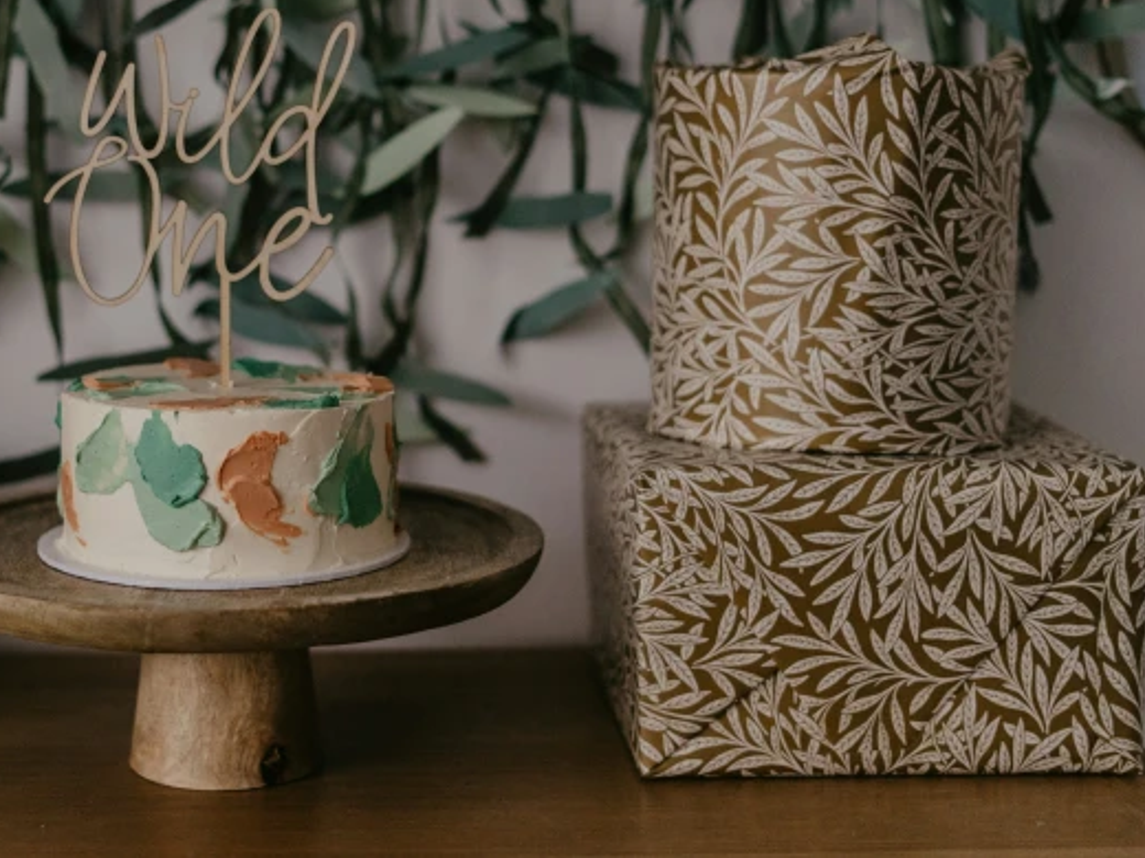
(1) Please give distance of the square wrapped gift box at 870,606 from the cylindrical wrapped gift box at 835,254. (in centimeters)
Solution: 16.3cm
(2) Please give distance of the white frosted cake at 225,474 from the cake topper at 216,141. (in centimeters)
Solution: 20.9cm
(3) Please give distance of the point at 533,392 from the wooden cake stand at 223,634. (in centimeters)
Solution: 35.1cm
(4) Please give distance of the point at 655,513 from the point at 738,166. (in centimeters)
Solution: 16.9cm
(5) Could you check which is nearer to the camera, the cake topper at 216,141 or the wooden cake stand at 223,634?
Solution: The wooden cake stand
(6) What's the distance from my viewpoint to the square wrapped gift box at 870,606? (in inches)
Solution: 43.9in
